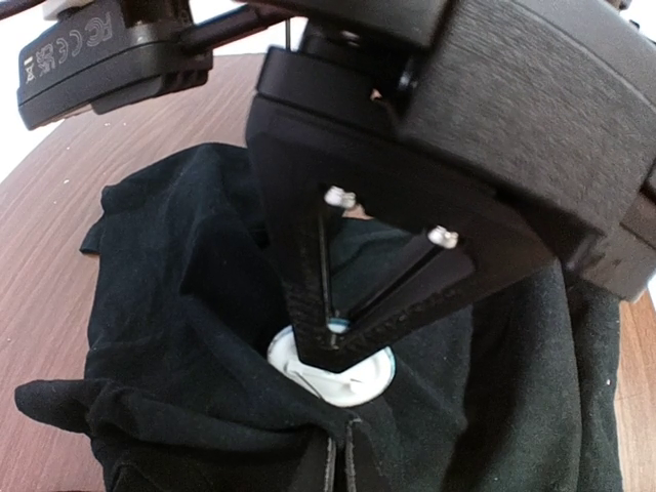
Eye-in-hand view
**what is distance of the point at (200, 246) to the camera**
14.6 cm

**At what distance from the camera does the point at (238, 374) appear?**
12.3 cm

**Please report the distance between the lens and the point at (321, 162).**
5.2 cm

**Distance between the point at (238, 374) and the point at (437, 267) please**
8.6 cm

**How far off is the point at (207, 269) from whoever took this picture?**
14.5 cm

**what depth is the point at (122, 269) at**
20.4 cm

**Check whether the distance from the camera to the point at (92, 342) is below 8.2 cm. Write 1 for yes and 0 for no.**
0

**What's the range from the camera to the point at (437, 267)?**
8.0 cm

